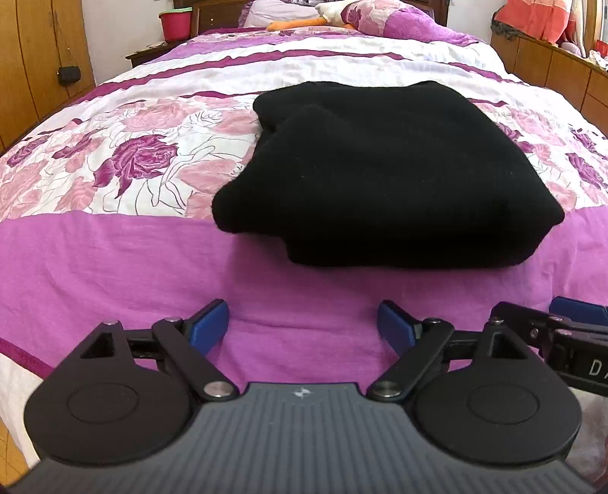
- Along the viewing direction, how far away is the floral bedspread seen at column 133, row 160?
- 227mm
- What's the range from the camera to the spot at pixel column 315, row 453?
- 42mm
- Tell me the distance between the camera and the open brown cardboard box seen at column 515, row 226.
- open brown cardboard box not found
